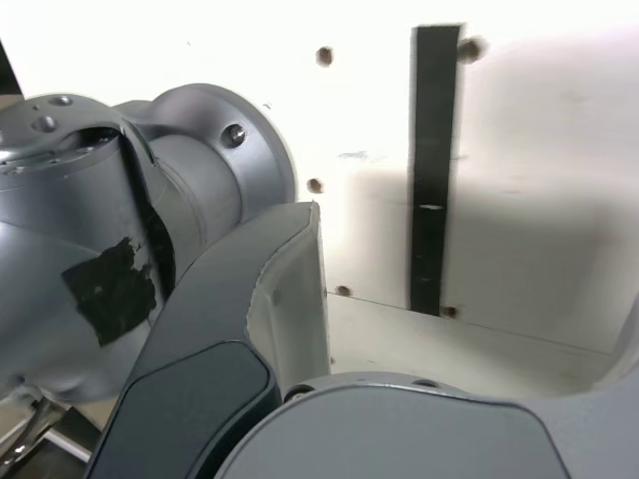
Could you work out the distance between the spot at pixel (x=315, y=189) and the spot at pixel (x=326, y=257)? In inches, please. Around 1.7 in
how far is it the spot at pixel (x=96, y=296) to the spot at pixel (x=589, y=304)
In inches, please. Around 8.6 in
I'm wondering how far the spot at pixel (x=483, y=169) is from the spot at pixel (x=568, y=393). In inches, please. Around 5.5 in
